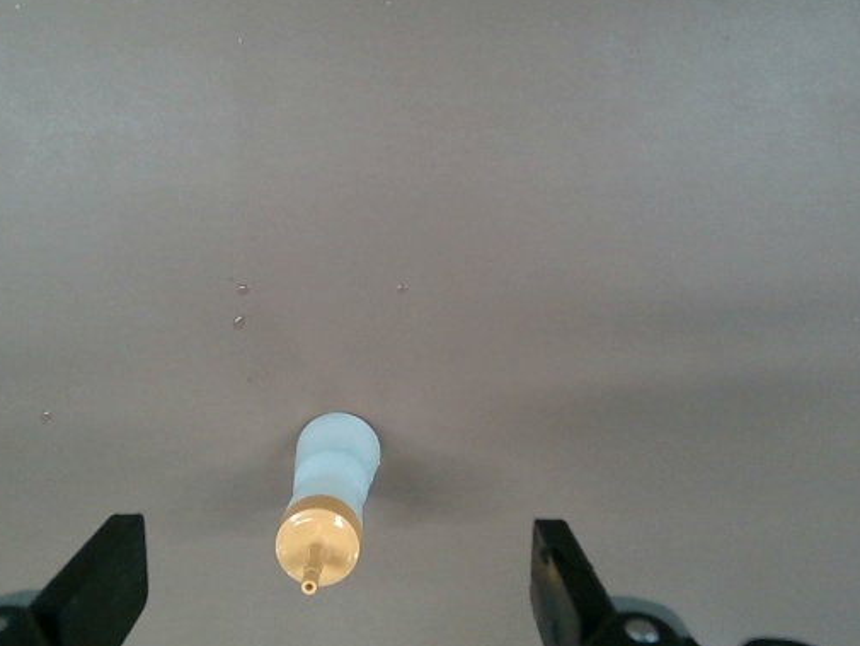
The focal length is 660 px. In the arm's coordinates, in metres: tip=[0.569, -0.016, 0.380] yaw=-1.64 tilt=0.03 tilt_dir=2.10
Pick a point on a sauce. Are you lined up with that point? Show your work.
Sauce: at (332, 469)
Where the gripper would land: (380, 303)
Gap right in the image ~ -0.034 m
Gap up in the image ~ -0.106 m
Image right, in the arm's axes = (cos(yaw), sin(yaw)) = (cos(-1.64), sin(-1.64)) = (-0.069, -0.998)
Image up, in the arm's axes = (-sin(yaw), cos(yaw)) = (0.998, -0.069)
Move = gap right * image right + gap up * image up = -0.034 * (-0.069, -0.998) + (-0.106) * (0.998, -0.069) = (-0.103, 0.041) m
New position = tip + move = (0.569, -0.016) + (-0.103, 0.041) = (0.466, 0.025) m
Length of the move = sqrt((-0.103)**2 + 0.041**2) = 0.111 m
Lined up (within 0.02 m)? 0.111 >= 0.02, so no
